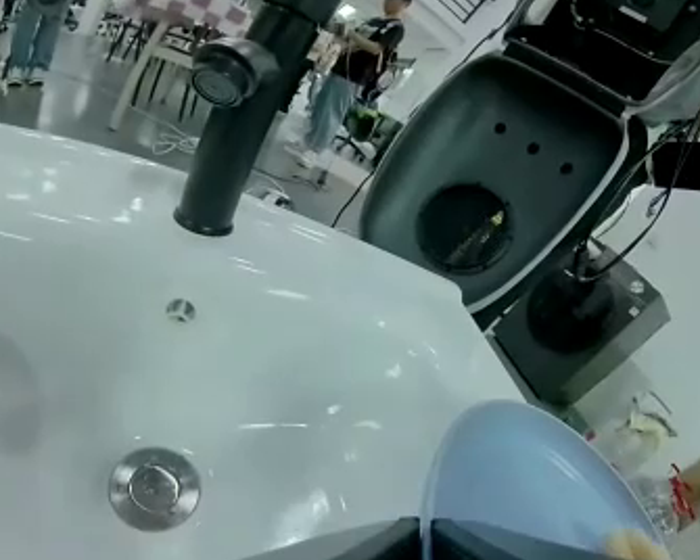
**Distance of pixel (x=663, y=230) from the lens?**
Roughly 1.560 m from the viewpoint.

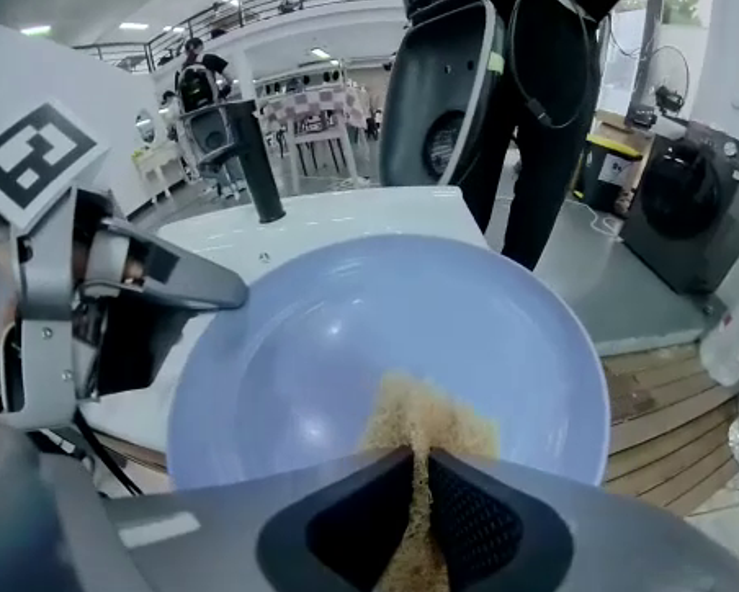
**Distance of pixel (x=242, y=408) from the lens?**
Roughly 0.153 m from the viewpoint.

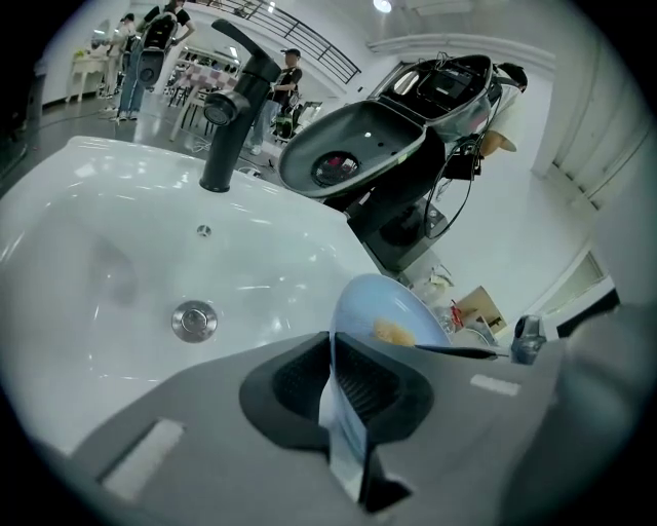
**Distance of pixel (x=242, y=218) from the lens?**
Roughly 0.184 m from the viewpoint.

